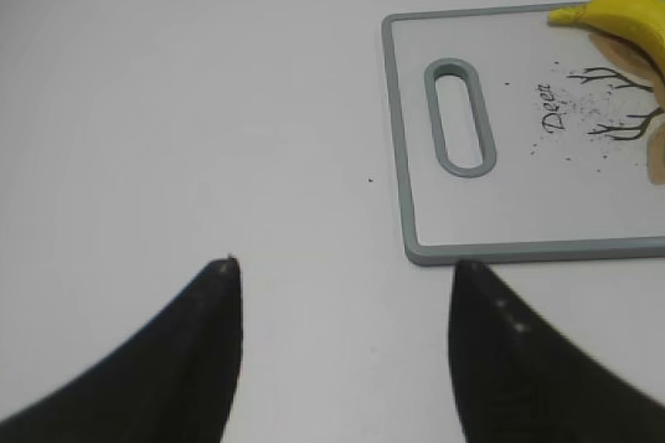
Q: Find the distance between the handle and the camera. (Unit: inches) Format: JSON
A: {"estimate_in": 18.3}
Q: how wide would u say the handle is
(Unit: inches) Format: JSON
A: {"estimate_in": 1.6}
